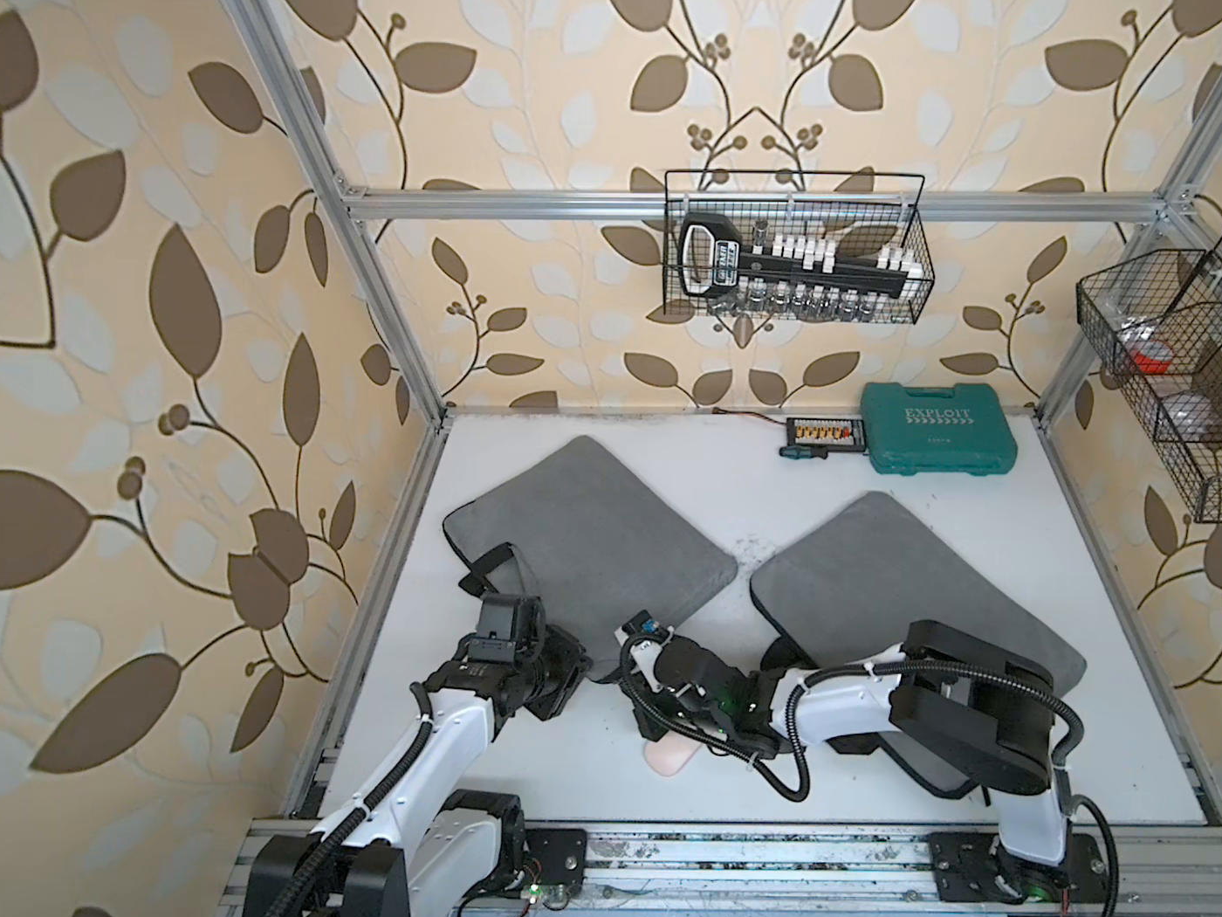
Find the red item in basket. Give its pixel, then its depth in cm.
(1150, 356), 82.3 cm
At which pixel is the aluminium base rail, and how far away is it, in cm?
(673, 872), 76.2 cm
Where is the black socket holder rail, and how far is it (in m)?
(712, 262), 0.868 m
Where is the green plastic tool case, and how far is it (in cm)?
(964, 430), 114.3 cm
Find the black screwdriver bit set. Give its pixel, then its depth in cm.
(806, 437), 117.3 cm
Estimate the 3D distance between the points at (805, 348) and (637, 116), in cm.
47.5
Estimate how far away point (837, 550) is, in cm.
101.4
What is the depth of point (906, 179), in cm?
91.7
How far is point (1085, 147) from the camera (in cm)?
88.4
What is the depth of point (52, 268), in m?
0.545
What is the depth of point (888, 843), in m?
0.780
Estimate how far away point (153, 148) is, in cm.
64.8
